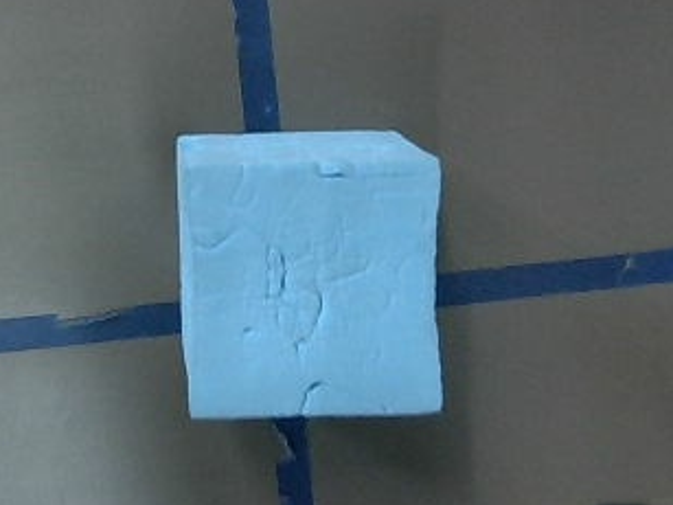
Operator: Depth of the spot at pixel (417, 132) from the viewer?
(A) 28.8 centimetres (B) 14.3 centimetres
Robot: (A) 28.8 centimetres
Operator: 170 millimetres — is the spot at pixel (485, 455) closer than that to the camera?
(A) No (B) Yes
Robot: (A) No
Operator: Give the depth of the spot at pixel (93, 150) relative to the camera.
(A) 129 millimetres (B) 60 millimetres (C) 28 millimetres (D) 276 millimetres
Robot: (D) 276 millimetres
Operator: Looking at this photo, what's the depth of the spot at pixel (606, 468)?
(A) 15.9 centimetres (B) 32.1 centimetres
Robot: (B) 32.1 centimetres
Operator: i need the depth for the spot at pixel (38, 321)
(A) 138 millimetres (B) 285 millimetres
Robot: (B) 285 millimetres
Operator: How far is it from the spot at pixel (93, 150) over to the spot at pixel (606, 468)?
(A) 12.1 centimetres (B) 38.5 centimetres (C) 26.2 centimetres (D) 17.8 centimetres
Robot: (D) 17.8 centimetres
